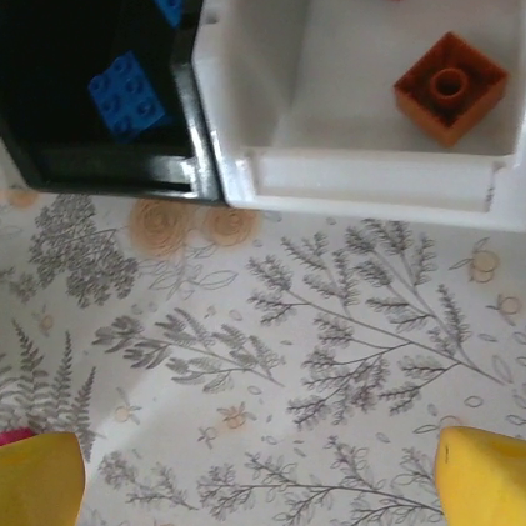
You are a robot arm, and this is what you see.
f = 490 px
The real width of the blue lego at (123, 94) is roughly 3.1 cm.
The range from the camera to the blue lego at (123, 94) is 25.9 cm.
